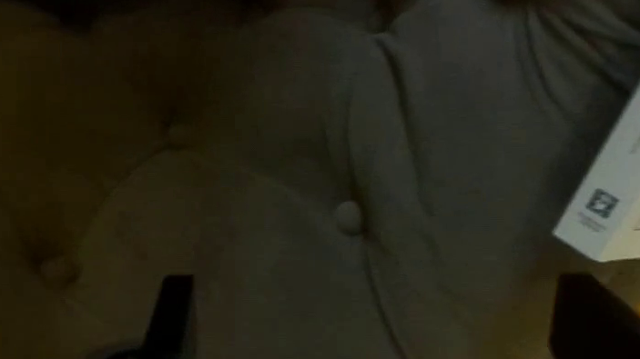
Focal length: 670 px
1. Checking: how far is the gray couch located at (259,245) from my camera right now? (in centimeters) Return JSON.
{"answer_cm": 40}
2. nearer the camera? pixel (47,324) or pixel (247,79)
Return JSON.
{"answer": "pixel (47,324)"}
3. Pixel (593,33) vs pixel (290,118): is the first one nearer the camera? Return JSON.
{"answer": true}
4. how far is the gray couch located at (259,245) from pixel (307,172) in real life
(in centimeters) Return JSON.
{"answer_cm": 6}
5. how far is it pixel (247,79) to pixel (593,33)
(in centimeters) Return JSON.
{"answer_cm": 24}
6. How far into the scene is pixel (351,338), counting from the camera? (in centimeters) Return JSON.
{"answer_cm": 38}
